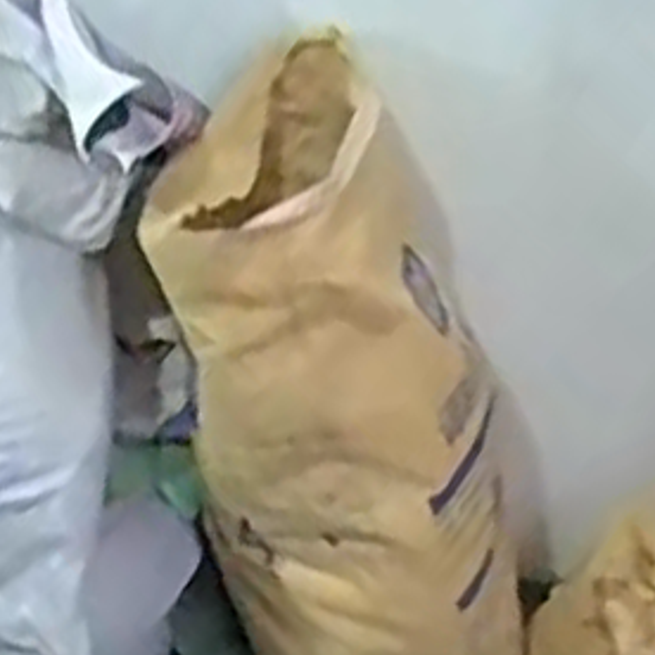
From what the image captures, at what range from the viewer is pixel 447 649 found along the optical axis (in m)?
1.55

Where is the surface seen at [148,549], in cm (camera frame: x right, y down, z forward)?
(-18.9, 23.4, 159.0)

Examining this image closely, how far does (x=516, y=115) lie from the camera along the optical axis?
164.8 centimetres

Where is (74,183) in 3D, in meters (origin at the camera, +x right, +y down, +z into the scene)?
(-0.240, -0.136, 1.450)

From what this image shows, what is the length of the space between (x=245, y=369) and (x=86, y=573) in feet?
0.98

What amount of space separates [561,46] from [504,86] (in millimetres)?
107

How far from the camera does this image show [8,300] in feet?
4.49

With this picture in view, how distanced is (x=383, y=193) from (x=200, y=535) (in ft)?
1.58

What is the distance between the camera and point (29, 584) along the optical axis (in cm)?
140.8

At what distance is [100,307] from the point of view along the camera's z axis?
1553mm

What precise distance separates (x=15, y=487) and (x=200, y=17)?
55.8 centimetres

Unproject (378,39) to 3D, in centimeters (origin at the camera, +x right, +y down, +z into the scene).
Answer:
(5.1, -29.5, 161.3)

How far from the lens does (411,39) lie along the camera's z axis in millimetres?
1593

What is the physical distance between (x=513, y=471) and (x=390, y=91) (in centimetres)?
44.2

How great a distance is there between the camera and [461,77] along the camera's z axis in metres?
1.61

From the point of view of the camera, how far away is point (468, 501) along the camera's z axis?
1507mm

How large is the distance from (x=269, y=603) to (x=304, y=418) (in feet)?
1.02

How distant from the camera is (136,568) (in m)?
1.56
